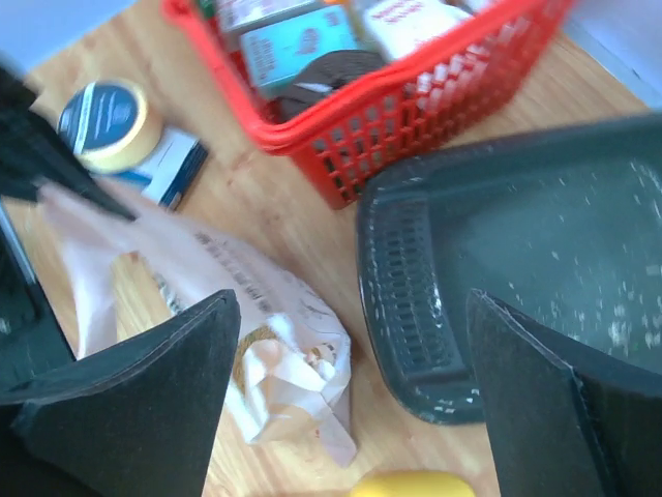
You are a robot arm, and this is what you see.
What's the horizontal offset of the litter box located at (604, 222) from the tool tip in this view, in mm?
Looks like 279 mm right.
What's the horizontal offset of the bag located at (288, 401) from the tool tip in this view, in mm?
Looks like 35 mm left.
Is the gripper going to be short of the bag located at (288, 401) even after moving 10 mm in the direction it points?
yes
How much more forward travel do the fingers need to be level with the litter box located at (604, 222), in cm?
Roughly 24.6 cm ahead of the tips.
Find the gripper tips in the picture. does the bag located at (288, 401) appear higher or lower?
The bag located at (288, 401) is lower in the picture.
